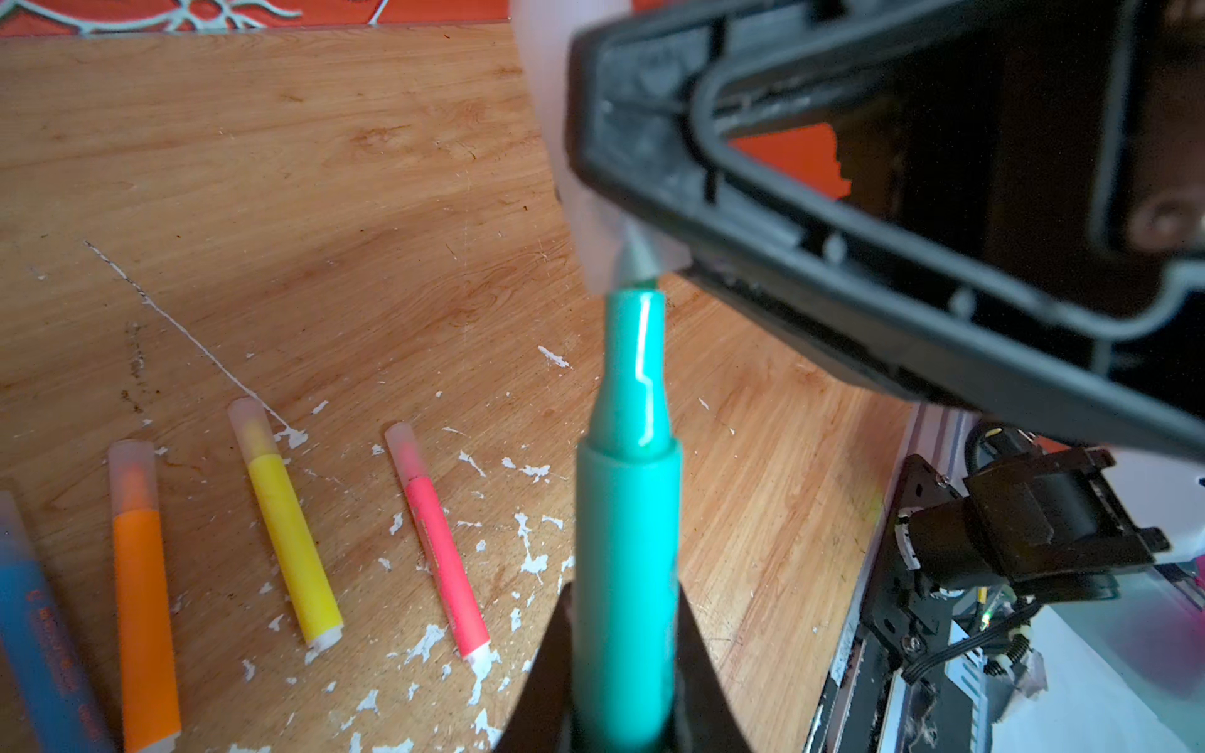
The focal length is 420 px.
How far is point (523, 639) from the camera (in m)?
0.242
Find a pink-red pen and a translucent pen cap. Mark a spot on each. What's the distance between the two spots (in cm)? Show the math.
Pink-red pen: pixel (471, 634), depth ≈ 22.5 cm
Translucent pen cap: pixel (132, 456), depth ≈ 20.9 cm
Offset in the image plane ≈ 18.7 cm
Depth offset = 22.5 - 20.9 = 1.6 cm
Straight-line distance = √(offset in the image plane² + depth offset²) = √(18.7² + 1.6²) = 18.8 cm
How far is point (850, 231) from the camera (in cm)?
4.8
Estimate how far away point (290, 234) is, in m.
0.312
